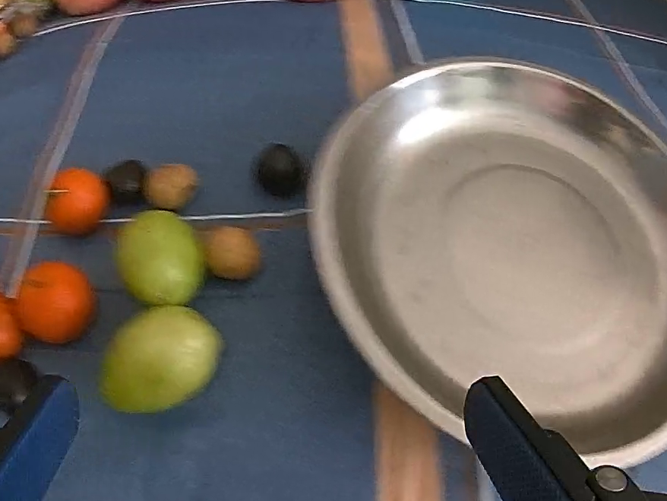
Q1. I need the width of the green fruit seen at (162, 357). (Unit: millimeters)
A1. Approx. 47 mm

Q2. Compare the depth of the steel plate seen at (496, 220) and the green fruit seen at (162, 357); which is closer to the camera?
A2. The green fruit

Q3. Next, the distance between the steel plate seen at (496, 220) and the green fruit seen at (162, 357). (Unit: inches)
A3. Approx. 7.1 in

